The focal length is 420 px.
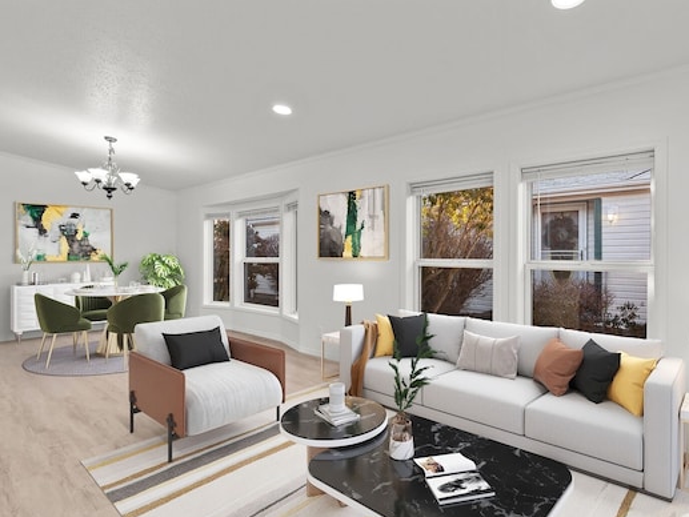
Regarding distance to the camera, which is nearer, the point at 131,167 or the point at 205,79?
the point at 205,79

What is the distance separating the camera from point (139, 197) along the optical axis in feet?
25.2

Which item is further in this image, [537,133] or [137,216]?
[137,216]

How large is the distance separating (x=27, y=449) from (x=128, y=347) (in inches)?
100

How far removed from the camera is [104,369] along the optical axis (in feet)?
16.0

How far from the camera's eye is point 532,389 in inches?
108

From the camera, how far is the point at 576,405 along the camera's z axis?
2.45 m

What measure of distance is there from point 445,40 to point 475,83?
0.63 metres

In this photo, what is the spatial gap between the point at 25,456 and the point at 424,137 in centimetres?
401

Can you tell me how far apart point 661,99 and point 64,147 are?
6.67m

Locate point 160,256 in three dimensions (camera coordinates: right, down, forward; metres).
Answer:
(-3.25, -0.03, 7.68)

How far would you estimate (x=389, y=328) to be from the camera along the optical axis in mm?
3754

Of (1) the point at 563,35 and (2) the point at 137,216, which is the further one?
(2) the point at 137,216

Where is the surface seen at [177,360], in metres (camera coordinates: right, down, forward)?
(-1.22, 0.75, 3.16)

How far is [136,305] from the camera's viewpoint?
16.5 ft

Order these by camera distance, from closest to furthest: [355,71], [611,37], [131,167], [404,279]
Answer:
1. [611,37]
2. [355,71]
3. [404,279]
4. [131,167]

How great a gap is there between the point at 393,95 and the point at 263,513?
305 cm

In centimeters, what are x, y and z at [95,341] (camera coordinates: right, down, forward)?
(-367, 124, 645)

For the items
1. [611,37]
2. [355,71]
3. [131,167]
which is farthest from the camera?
[131,167]

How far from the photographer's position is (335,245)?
5.06m

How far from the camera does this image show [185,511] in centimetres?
221

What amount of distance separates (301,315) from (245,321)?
1.83 meters

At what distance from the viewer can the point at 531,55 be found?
8.68 ft
